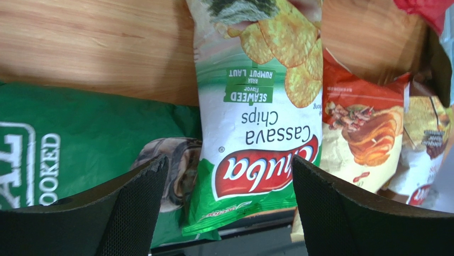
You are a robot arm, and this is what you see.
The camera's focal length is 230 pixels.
Can you tell me the distance from the gripper's fingers to the green Chuba bag at (255, 133)? I need it in inches. Number only.

2.8

How far sideways must you move the gripper to be aligned with the dark green bag at (80, 138)? I need it in inches.

left: 4.9

